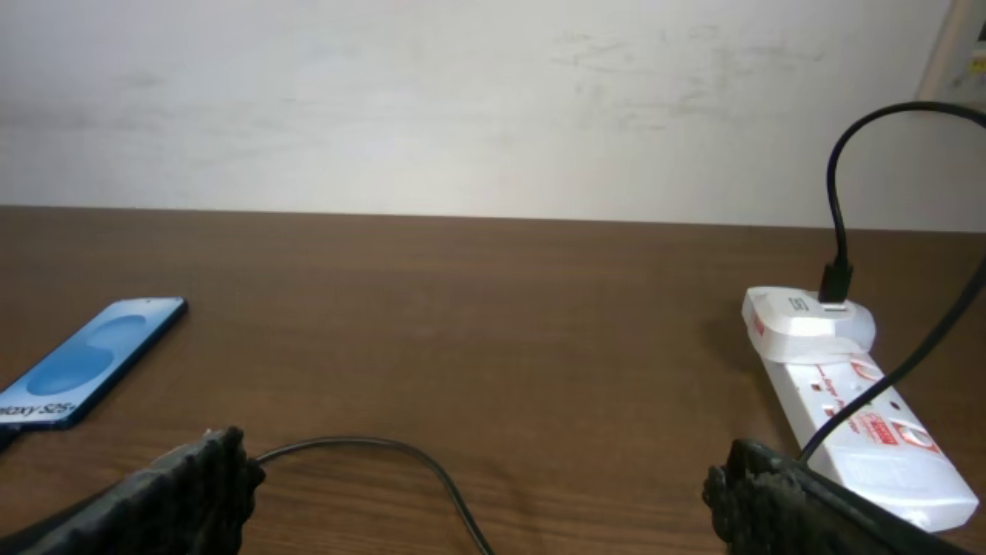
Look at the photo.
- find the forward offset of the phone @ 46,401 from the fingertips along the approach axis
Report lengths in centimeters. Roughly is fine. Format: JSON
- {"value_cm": 21}
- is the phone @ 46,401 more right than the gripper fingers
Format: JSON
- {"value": false}
